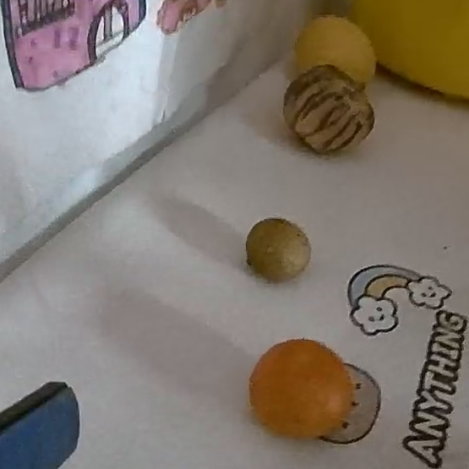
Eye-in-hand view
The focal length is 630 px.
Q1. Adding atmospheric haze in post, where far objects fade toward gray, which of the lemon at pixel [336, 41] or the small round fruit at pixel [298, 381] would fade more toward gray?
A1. the lemon

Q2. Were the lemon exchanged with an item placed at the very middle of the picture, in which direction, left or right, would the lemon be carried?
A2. left

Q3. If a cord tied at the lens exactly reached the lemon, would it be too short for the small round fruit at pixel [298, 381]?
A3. no

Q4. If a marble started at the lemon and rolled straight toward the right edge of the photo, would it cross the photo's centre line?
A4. no

